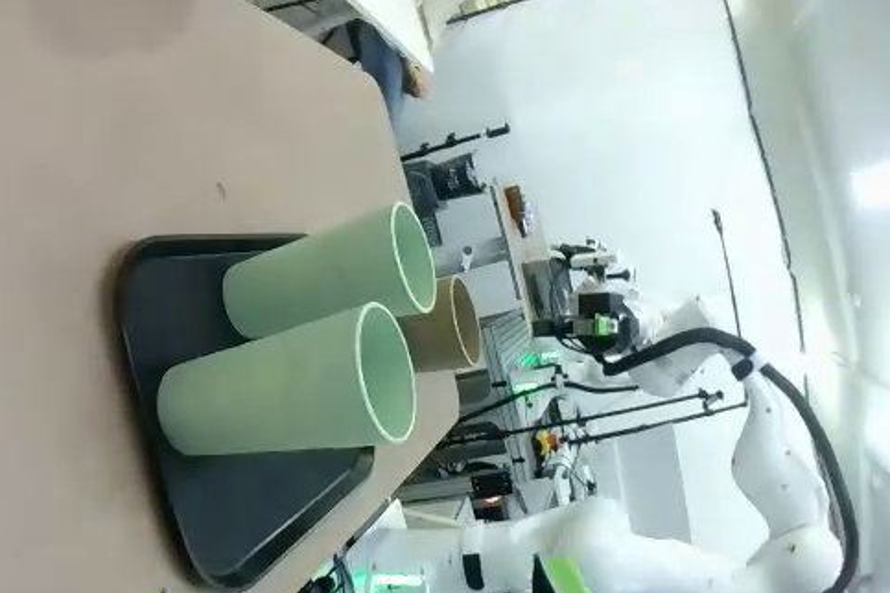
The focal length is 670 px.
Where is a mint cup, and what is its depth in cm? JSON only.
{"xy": [327, 382], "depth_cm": 37.3}
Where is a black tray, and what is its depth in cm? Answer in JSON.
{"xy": [236, 511], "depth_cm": 48.3}
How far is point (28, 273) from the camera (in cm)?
34.4
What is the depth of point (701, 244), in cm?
314.2
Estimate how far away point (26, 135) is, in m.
0.352
